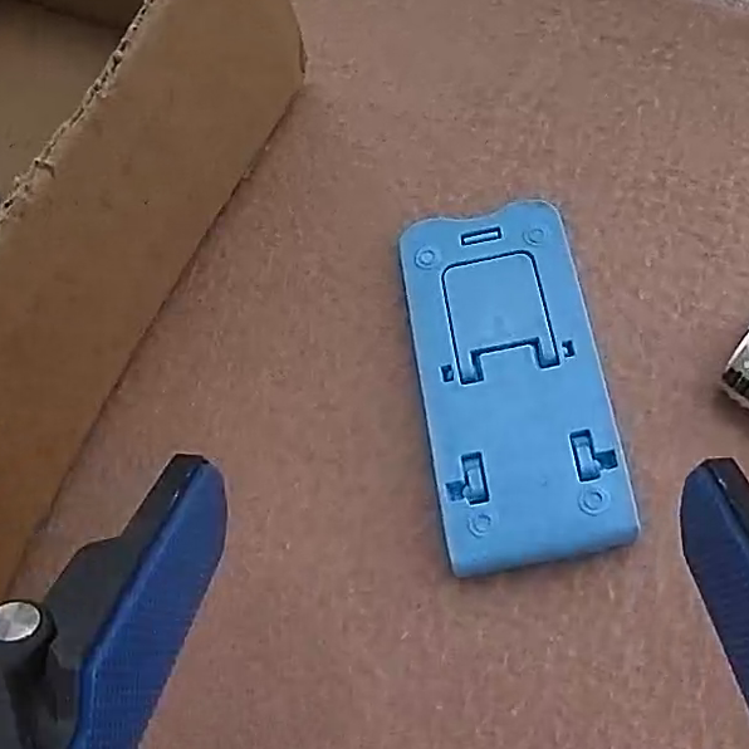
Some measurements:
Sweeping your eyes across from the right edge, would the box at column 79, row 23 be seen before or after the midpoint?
After
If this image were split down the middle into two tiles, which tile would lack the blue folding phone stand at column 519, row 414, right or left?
Left
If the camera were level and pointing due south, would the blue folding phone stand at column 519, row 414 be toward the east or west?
West
